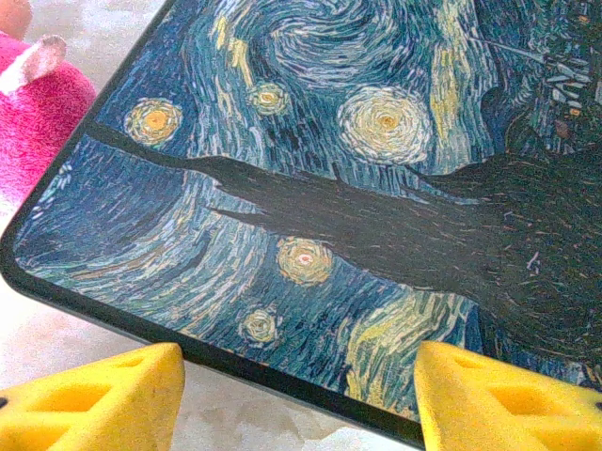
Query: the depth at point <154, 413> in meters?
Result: roughly 0.08 m
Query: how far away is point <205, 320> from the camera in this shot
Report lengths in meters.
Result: roughly 0.09 m
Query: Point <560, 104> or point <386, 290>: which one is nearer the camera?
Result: point <386, 290>
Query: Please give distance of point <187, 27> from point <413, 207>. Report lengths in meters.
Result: roughly 0.10 m
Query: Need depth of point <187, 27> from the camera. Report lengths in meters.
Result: roughly 0.13 m
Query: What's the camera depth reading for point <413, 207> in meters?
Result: roughly 0.11 m
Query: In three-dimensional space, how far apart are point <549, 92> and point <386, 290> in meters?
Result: roughly 0.10 m
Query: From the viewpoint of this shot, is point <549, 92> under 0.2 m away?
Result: yes
